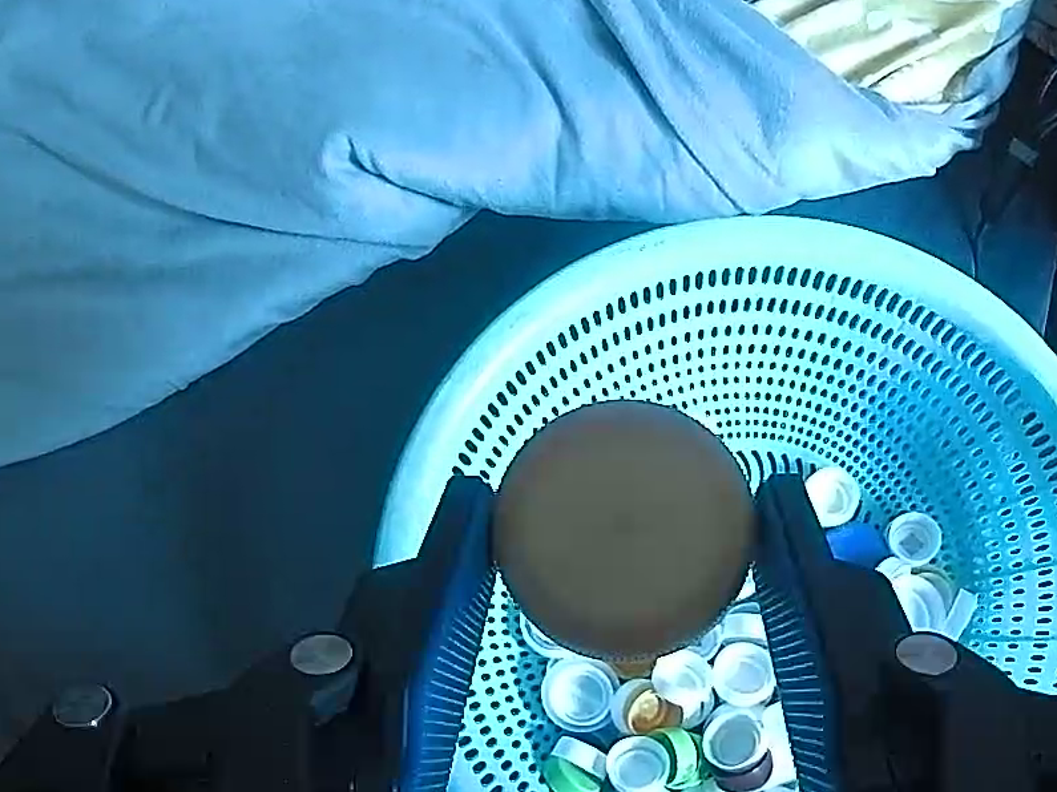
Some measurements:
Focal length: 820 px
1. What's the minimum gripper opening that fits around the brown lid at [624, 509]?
35 millimeters.
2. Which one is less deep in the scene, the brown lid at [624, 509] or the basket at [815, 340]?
The brown lid.
